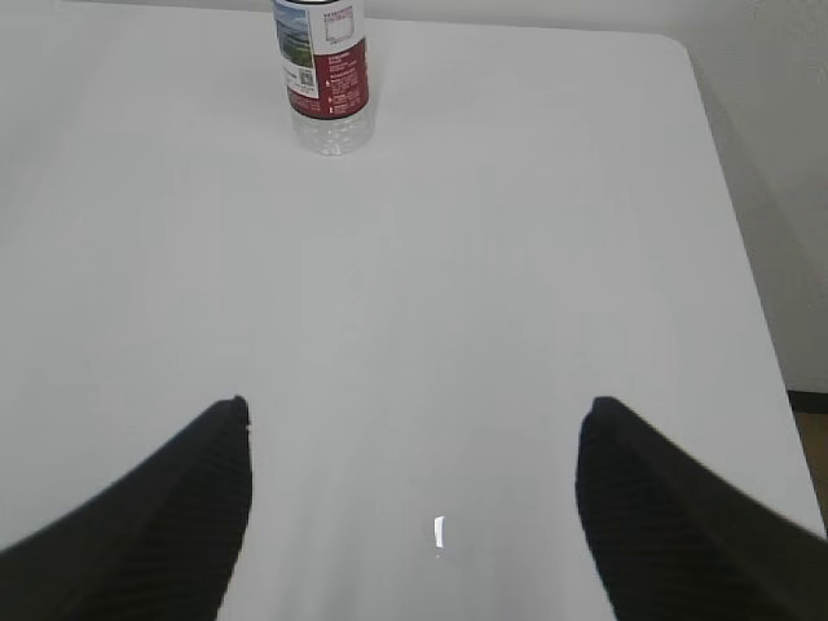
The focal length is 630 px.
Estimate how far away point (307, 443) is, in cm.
35.0
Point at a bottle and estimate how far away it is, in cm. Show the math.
Pixel: (320, 32)
Edges: (286, 79), (366, 73)
Size in the image = √((366 - 286)² + (79 - 73)²) = 80 px
Physical size ≈ 5.7 cm
Depth = focal length · physical size / size in the image = 630 · 5.7 / 80 = 44.9 cm
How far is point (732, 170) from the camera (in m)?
0.73
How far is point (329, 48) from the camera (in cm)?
42.4
